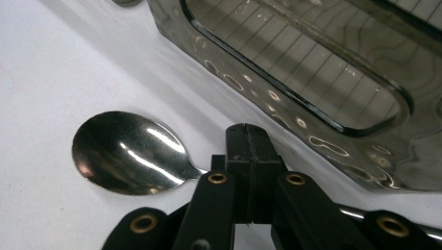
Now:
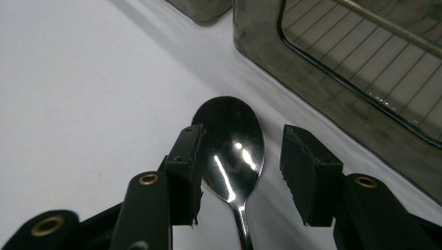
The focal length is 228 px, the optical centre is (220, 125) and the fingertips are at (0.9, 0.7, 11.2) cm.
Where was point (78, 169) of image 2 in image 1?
out of view
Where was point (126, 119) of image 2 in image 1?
[39, 119]
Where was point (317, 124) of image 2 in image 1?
[244, 110]
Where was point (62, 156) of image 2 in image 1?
out of view
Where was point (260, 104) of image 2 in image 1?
[186, 93]
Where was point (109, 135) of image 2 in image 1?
[20, 139]
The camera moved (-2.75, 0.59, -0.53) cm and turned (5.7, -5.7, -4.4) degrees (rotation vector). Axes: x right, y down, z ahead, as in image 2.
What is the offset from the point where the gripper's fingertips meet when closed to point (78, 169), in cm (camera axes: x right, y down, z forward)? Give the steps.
Same point in image 1: out of view, so can't triangulate
Estimated depth ≈ 12.1 cm
Right of the camera = (x - centre x) · depth / focal length = (78 - 220) · 12.1 / 228 = -7.5 cm
Down from the camera = (y - centre y) · depth / focal length = (169 - 125) · 12.1 / 228 = 2.3 cm
Offset = (right, down, depth) - fingertips = (-7.5, 2.3, 12.1) - (0.9, 0.7, 11.2) = (-8.4, 1.6, 0.9) cm
Would the fingertips close on that exact spot? no
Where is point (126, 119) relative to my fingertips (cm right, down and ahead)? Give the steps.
Same point in image 1: (39, 119)
Lens distortion: small
Corrected for the turn = (39, 119) rotated by (-5.7, 5.7, 4.4) degrees = (74, 129)
Shift in x = 74 - 126 = -52 px
Pixels from centre = 74 - 220 = -146 px
Depth = (focal length · move right - pixels from centre · move ahead) / shift = (228 · (-2.75) - (-146) · (-0.53)) / (-52) = (-627 - 77.38) / (-52) = -704.38 / (-52) = 13.5 cm
Right of the camera = (x - centre x) · depth / focal length = (126 - 220) · 13.5 / 228 = -5.6 cm
Down from the camera = (y - centre y) · depth / focal length = (119 - 125) · 13.5 / 228 = -0.4 cm
Offset = (right, down, depth) - fingertips = (-5.6, -0.4, 13.5) - (0.9, 0.7, 11.2) = (-6.5, -1.1, 2.3) cm
Would the fingertips close on that exact spot? no
